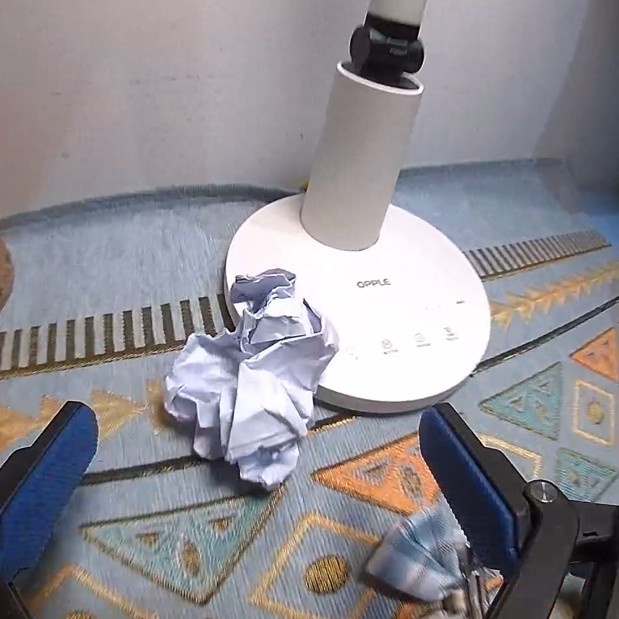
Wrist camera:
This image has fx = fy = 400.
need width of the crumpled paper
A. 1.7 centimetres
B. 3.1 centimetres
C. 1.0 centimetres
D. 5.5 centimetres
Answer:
D
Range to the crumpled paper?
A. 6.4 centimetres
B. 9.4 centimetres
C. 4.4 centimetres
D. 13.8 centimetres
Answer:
D
